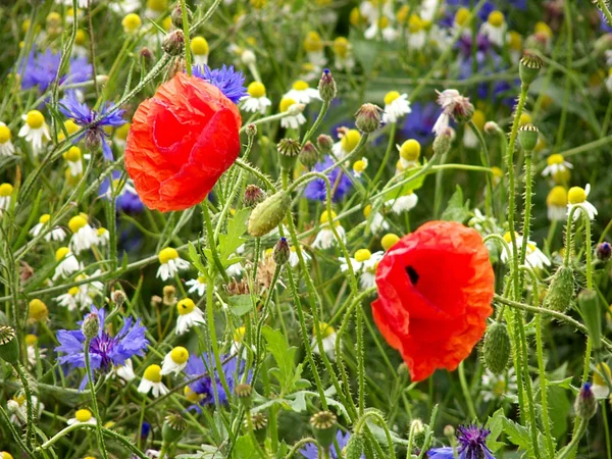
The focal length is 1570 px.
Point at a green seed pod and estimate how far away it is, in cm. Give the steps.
Position in the image: (497, 348)
Opposite edges: (496, 373), (498, 322)
Apparent size = √((498 - 496)² + (373 - 322)²) = 51 px
Physical size ≈ 2.0 cm
Distance = focal length · physical size / apparent size = 1570 · 2.0 / 51 = 61.6 cm
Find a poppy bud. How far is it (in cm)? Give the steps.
Position in the image: (592, 315)
Opposite edges: (585, 290), (598, 348)
Apparent size = √((598 - 585)² + (348 - 290)²) = 59 px
Physical size ≈ 2.0 cm
Distance = focal length · physical size / apparent size = 1570 · 2.0 / 59 = 53.2 cm
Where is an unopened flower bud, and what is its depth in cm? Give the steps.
Position in the image: (268, 214)
Opposite edges: (250, 234), (288, 194)
Apparent size = √((288 - 250)² + (234 - 194)²) = 55 px
Physical size ≈ 2.0 cm
Distance = focal length · physical size / apparent size = 1570 · 2.0 / 55 = 57.1 cm
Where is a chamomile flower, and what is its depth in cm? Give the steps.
Position in the image: (35, 131)
Opposite edges: (31, 110), (37, 155)
Apparent size = √((37 - 31)² + (155 - 110)²) = 45 px
Physical size ≈ 2.4 cm
Distance = focal length · physical size / apparent size = 1570 · 2.4 / 45 = 83.7 cm
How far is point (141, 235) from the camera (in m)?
1.002
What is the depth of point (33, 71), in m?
0.925
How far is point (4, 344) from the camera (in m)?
0.612
